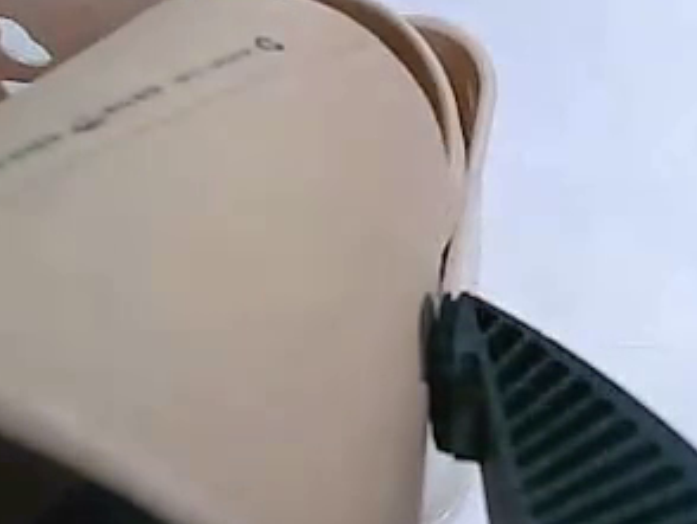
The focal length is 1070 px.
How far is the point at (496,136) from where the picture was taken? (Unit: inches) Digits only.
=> 14.4
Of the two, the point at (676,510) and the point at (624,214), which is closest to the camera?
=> point at (676,510)
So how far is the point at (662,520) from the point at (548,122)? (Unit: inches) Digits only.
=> 11.2
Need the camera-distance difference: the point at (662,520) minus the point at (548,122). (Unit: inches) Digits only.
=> -10.8
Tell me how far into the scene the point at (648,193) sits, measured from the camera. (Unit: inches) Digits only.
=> 13.8
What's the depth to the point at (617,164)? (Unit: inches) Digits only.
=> 14.0
